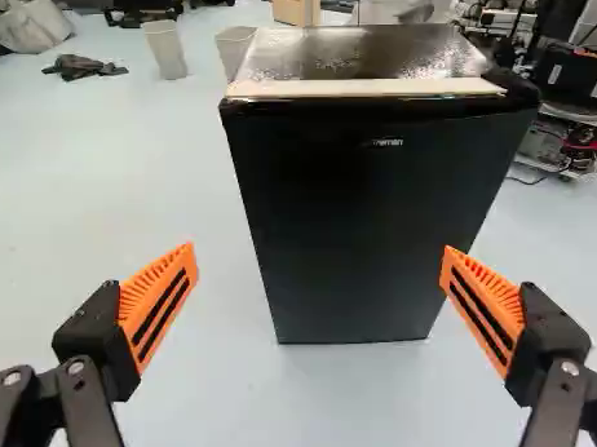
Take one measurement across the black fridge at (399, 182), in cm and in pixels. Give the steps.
True size ≈ 45.8 cm
Endpoints: (240, 187), (503, 180)
Size in the image = √((503 − 240)² + (187 − 180)²) = 263 px
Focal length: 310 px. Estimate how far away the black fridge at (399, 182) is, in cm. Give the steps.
Depth = focal length × true size / size in the image = 310 × 45.8 / 263 = 54.0 cm
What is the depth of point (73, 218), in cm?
136.0
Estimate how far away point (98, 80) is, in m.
2.56
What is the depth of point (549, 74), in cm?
130.5
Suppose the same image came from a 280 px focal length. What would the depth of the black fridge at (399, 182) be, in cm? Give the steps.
Depth = focal length × true size / size in the image = 280 × 45.8 / 263 = 48.8 cm
